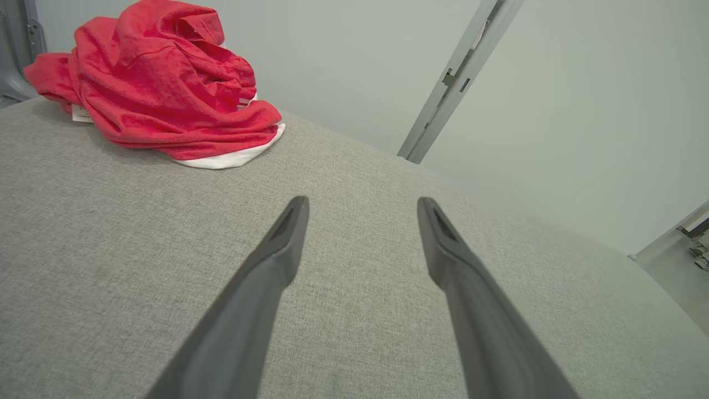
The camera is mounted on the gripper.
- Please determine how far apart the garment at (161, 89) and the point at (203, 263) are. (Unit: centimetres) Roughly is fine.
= 16
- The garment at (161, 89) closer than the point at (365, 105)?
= Yes.
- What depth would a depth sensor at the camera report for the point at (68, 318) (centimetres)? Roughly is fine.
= 14
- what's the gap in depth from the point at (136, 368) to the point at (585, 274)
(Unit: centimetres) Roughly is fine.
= 25
